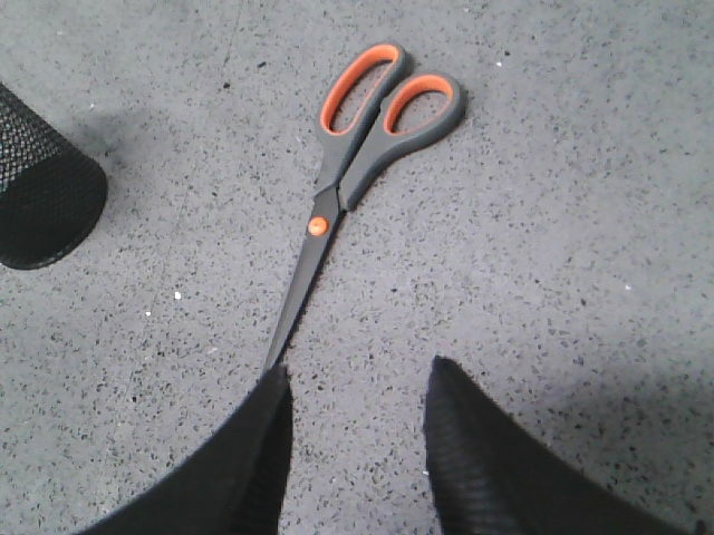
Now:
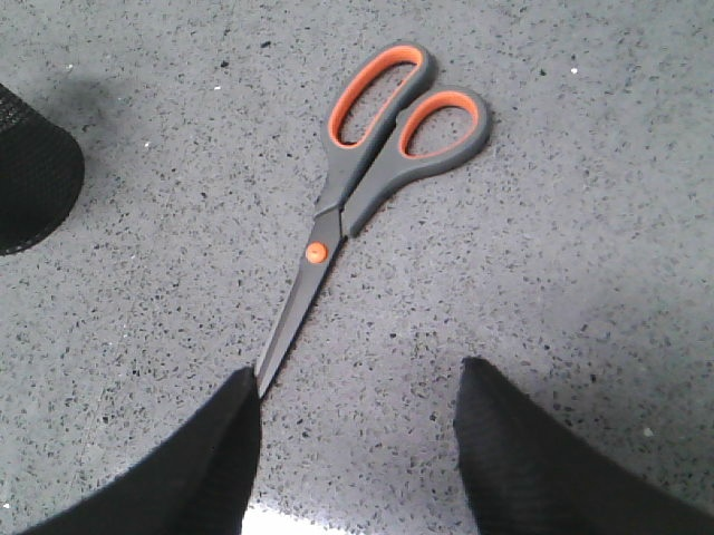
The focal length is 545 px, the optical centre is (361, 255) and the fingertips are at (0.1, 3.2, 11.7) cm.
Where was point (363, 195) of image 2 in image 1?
[356, 172]
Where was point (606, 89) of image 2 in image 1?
[565, 59]
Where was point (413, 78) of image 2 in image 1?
[391, 70]
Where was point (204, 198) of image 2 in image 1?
[215, 197]
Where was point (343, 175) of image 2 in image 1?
[336, 157]
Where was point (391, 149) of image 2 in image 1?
[377, 130]
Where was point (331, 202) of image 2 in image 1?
[328, 181]
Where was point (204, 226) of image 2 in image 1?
[216, 220]
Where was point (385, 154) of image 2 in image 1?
[373, 135]
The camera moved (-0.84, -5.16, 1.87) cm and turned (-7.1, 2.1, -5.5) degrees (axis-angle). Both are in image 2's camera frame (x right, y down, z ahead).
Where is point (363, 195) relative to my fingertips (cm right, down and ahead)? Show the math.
Match in image 1: (356, 172)
Lens distortion: small
With the camera's turn undone = (356, 172) rotated by (7.1, -2.1, 5.5) degrees = (347, 100)
Parallax in y = 100 − 195 = -95 px
Pixels from centre = 100 − 255 = -155 px
Depth = (focal length × move down − pixels from centre × move ahead) / parallax = (545 × (-5.16) − (-155) × 1.87) / (-95) = (-2812.2 − (-289.85)) / (-95) = -2522.35 / (-95) = 26.6 cm
Right of the camera = (x − centre x) × depth / focal length = (363 − 361) × 26.6 / 545 = 0.1 cm
Down from the camera = (y − centre y) × depth / focal length = (195 − 255) × 26.6 / 545 = -2.9 cm
From the fingertips = (right, down, depth) − fingertips = (0.1, -2.9, 26.6) − (0.1, 3.2, 11.7) = (0.0, -6.1, 14.9) cm
Between the fingers? no
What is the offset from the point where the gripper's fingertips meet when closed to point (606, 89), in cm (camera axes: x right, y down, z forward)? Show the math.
Match in image 1: (565, 59)
Lens distortion: small
With the camera's turn undone = (565, 59) rotated by (7.1, -2.1, 5.5) degrees = (574, 3)
Parallax in y = 3 − 89 = -86 px
Pixels from centre = 3 − 255 = -252 px
Depth = (focal length × move down − pixels from centre × move ahead) / parallax = (545 × (-5.16) − (-252) × 1.87) / (-86) = (-2812.2 − (-471.24)) / (-86) = -2340.96 / (-86) = 27.2 cm
Right of the camera ≈ 12.1 cm
Down from the camera ≈ -8.2 cm
From the fingertips = (right, down, depth) − fingertips = (12.1, -8.2, 27.2) − (0.1, 3.2, 11.7) = (12.0, -11.4, 15.5) cm
Between the fingers? no
